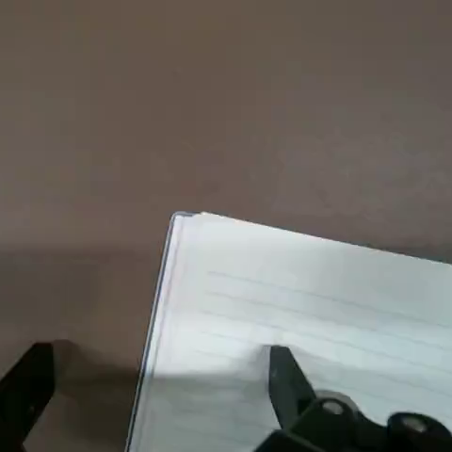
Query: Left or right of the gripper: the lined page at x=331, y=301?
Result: Looks like right.
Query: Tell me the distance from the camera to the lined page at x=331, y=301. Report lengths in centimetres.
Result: Roughly 14.1 centimeters from the viewpoint.
